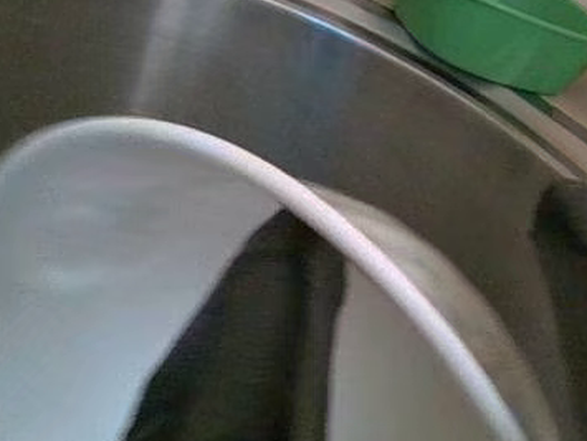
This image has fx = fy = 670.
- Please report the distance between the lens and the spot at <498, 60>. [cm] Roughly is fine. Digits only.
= 33
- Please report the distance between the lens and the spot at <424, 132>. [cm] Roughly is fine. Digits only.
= 34
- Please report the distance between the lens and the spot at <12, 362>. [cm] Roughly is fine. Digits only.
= 16
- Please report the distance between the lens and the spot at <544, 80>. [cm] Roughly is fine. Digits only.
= 35
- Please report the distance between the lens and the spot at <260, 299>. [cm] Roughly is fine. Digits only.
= 7
